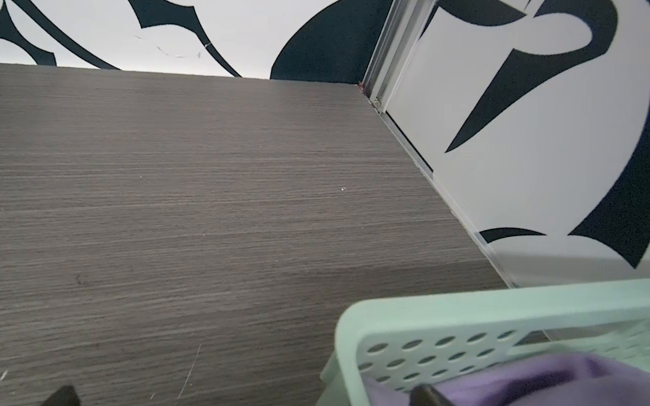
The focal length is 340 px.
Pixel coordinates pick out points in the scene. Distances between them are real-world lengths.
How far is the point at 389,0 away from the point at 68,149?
40.9cm

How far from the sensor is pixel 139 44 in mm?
364

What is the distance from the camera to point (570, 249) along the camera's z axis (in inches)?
12.73

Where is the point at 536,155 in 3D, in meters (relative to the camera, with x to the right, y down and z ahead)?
(0.176, -0.038, 0.345)

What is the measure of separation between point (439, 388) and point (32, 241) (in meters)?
0.245

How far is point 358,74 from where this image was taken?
50.8 cm

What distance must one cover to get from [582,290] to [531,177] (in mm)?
195

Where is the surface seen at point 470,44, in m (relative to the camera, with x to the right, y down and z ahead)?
(0.144, -0.155, 0.402)

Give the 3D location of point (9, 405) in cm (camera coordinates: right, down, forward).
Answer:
(-14.4, 8.8, 12.5)

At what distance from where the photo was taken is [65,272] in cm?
17.4

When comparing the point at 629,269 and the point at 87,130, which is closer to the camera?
the point at 87,130

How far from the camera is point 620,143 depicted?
0.295 meters

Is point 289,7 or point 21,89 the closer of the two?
point 21,89

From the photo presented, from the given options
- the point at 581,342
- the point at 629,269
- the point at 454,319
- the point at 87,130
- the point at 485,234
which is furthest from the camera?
the point at 485,234

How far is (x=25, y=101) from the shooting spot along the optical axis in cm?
25.9

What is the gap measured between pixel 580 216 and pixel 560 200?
18mm

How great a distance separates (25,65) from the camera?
0.294 meters

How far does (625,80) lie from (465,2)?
6.89 inches

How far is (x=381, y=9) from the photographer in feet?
1.509

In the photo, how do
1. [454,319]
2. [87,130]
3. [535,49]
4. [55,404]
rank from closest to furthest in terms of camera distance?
[55,404] < [454,319] < [87,130] < [535,49]

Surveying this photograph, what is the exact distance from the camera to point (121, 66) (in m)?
0.370

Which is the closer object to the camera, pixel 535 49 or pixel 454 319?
pixel 454 319

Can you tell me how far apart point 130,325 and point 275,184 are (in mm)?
158
